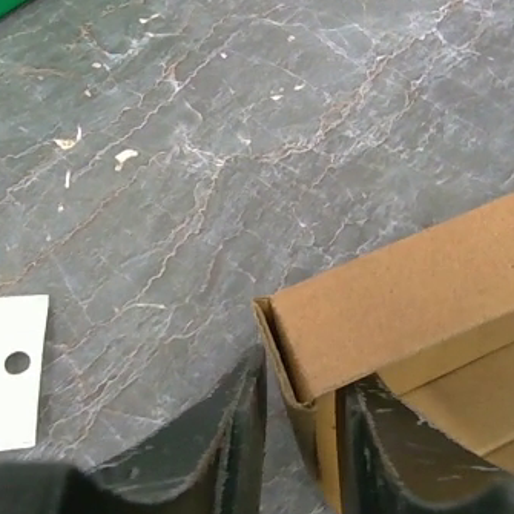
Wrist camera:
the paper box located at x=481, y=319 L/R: Right
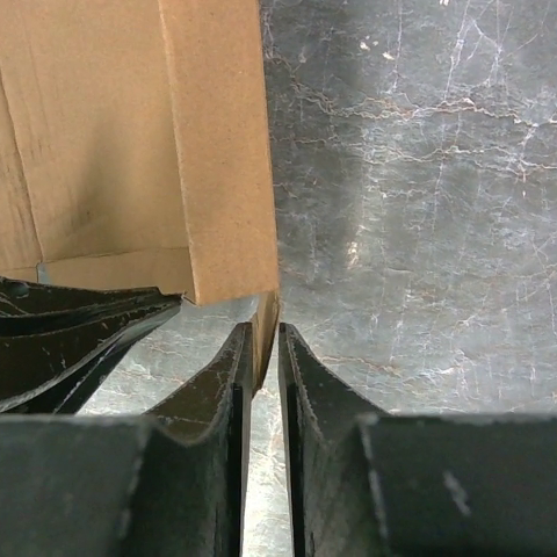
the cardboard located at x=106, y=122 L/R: Left
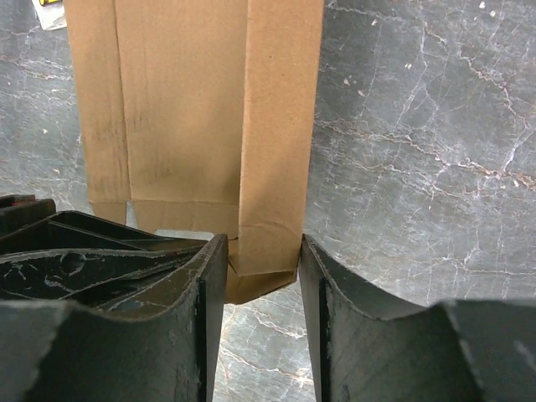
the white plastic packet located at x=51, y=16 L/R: Left
